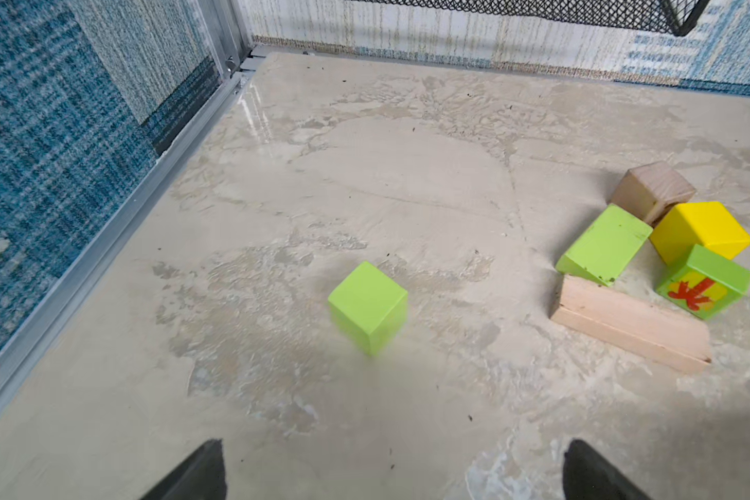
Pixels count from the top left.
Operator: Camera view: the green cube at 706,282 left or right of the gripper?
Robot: right
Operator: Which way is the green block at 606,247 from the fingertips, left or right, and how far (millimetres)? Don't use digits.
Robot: right by one hundred twenty-eight millimetres
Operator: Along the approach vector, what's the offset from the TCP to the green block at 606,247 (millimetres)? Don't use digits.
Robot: one hundred twenty-eight millimetres
